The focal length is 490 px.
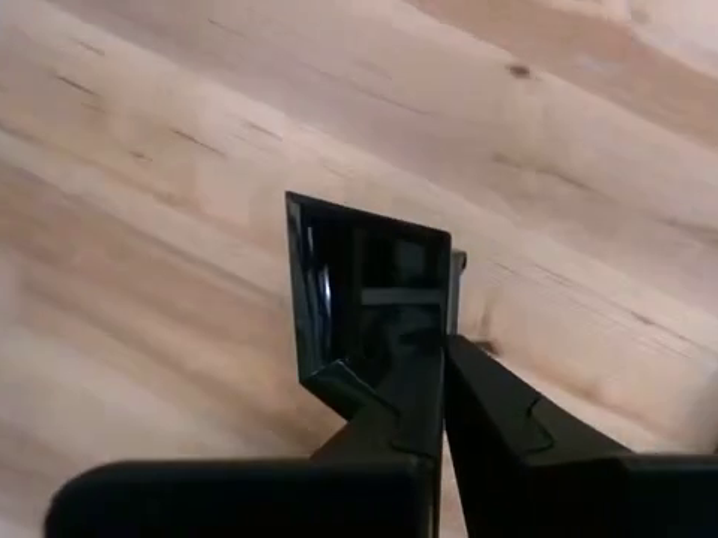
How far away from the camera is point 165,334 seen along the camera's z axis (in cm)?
18.7

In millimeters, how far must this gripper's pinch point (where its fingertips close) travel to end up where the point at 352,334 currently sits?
58

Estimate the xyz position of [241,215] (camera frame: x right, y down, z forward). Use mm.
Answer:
(-39, -18, 168)

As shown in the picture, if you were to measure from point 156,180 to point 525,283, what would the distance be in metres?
0.129

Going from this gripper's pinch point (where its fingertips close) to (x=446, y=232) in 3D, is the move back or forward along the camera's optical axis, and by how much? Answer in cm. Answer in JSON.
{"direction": "forward", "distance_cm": 4.6}

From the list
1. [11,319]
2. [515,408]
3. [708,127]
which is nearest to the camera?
[515,408]

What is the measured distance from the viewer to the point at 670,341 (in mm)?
151

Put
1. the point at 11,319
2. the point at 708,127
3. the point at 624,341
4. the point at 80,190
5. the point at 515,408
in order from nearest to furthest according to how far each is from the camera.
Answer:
the point at 515,408 → the point at 708,127 → the point at 624,341 → the point at 80,190 → the point at 11,319

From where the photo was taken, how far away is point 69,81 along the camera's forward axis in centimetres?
16.6

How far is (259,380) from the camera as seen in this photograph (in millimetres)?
185

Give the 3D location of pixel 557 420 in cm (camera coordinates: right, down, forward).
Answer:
(2.7, 2.1, 6.3)

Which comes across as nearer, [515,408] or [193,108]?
[515,408]

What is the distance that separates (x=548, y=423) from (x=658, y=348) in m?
0.117

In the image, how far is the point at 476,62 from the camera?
14.0 cm

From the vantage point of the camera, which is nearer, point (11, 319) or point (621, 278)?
point (621, 278)

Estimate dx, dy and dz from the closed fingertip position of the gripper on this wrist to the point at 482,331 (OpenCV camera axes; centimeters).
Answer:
(2.3, 0.2, 5.5)

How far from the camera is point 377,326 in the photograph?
157 millimetres

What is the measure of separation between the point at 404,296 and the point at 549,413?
8.8 centimetres

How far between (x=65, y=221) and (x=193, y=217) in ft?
0.163

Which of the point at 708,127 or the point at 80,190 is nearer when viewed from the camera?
the point at 708,127

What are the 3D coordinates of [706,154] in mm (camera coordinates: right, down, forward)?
(103, -34, 134)

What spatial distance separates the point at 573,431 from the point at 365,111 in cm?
11.7

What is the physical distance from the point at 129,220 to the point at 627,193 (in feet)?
0.545

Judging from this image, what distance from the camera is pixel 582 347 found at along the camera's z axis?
157 millimetres

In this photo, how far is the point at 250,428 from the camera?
0.629 feet

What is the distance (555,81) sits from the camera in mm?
137

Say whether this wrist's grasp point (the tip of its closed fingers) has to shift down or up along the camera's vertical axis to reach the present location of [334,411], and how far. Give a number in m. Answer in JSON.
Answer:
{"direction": "down", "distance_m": 0.033}
